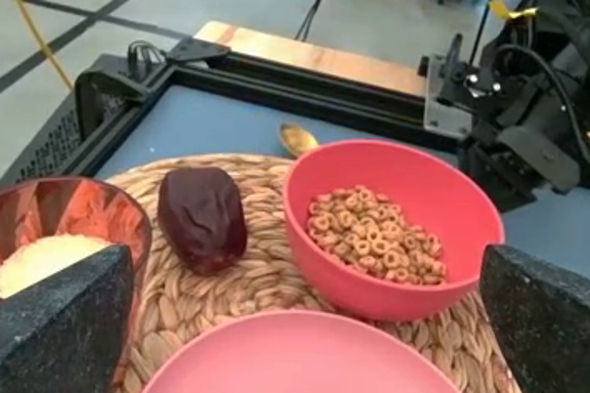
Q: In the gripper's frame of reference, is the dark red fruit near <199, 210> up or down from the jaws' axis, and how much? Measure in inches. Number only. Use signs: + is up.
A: -3.5
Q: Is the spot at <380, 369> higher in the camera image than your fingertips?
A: no
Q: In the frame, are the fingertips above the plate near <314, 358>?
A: yes
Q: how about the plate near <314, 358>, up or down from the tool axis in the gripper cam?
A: down
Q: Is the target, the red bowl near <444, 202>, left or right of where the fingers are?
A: right
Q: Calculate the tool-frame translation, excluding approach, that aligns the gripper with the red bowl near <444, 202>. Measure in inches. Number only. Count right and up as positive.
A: 4.9, -3.8
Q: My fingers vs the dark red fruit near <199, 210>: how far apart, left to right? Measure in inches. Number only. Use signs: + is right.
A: -2.2
